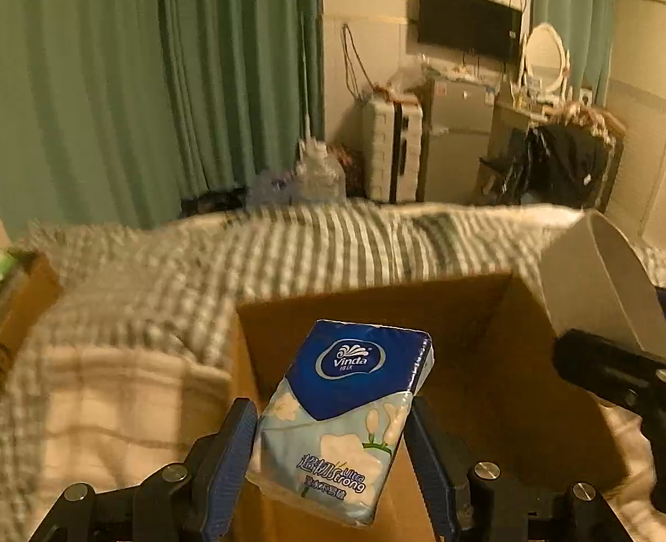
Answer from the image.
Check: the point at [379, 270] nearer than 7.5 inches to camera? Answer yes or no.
No
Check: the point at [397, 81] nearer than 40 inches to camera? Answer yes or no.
No
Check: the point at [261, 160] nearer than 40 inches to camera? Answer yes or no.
No
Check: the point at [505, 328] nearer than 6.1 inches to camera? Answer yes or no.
No
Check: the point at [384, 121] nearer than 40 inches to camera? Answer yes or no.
No
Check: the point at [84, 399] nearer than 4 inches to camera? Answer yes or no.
No
